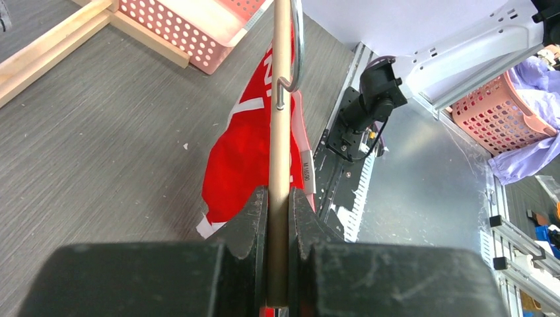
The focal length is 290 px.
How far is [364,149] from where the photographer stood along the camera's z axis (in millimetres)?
609

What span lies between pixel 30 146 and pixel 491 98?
3.198ft

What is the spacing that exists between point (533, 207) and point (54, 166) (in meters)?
3.412

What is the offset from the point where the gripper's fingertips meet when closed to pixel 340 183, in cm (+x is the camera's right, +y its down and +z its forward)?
(11.7, 2.5, 38.7)

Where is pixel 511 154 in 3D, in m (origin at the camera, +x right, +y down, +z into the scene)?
(0.658, -0.017, 0.800)

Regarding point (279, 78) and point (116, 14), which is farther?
point (116, 14)

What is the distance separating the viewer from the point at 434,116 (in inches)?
32.26

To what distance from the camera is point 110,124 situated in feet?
1.267

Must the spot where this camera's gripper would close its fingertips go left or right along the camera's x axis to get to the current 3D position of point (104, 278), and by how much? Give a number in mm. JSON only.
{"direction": "left", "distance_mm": 18}

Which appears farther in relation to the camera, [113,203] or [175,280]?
[113,203]

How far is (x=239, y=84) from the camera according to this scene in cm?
52.6

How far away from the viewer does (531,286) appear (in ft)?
2.128

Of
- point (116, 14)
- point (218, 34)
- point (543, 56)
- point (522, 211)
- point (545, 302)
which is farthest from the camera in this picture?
point (522, 211)

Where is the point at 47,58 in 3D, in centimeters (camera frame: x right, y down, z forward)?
(-29.9, -13.1, 36.3)

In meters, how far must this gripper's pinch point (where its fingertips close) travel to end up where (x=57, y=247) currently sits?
0.294

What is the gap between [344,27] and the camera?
0.790 meters

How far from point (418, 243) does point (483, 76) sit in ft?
1.572

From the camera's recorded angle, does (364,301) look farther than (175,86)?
No

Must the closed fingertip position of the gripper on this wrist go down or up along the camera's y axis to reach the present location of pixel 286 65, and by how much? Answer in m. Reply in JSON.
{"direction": "up", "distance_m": 0.069}

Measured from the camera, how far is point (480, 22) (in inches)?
17.13

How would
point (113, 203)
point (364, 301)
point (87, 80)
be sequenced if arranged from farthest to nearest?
point (87, 80), point (113, 203), point (364, 301)

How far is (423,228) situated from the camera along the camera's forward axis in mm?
593

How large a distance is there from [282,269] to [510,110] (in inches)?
36.82

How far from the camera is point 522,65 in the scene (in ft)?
2.513

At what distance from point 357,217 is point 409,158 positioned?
0.252 metres

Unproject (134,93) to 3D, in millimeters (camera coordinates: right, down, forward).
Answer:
(-216, -99, 422)

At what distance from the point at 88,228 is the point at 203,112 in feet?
0.754
